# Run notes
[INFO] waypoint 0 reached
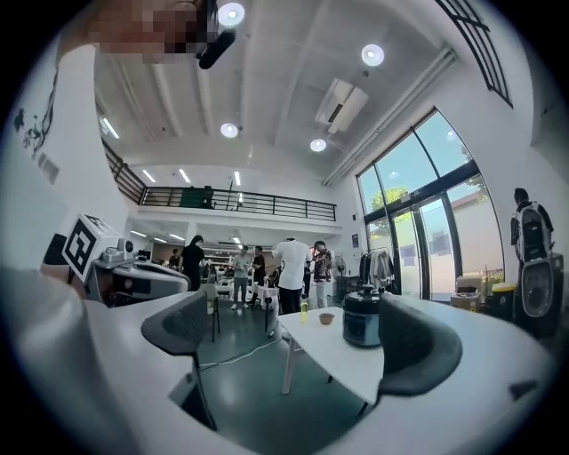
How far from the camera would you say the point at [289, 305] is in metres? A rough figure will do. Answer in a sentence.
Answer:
The camera is 2.1m from the point at [289, 305].
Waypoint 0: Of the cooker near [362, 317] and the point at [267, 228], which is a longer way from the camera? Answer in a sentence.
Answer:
That would be the point at [267, 228].
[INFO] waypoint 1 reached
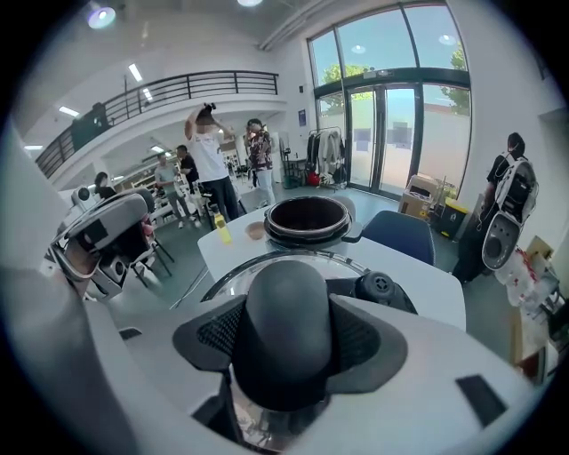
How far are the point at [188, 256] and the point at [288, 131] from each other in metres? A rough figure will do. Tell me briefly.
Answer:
Close to 5.0m.
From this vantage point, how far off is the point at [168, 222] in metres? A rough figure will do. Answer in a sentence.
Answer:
It's roughly 3.4m from the lens.
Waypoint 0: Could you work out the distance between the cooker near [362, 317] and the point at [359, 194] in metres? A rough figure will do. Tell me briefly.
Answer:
5.7m
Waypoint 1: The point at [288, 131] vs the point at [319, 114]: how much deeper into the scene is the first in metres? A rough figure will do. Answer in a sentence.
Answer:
It's 0.9m farther away.
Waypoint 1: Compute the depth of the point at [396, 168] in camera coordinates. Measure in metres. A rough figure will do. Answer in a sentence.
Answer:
Its depth is about 2.5m.
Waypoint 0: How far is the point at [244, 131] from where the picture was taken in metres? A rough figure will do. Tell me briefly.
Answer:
5.1m from the camera.
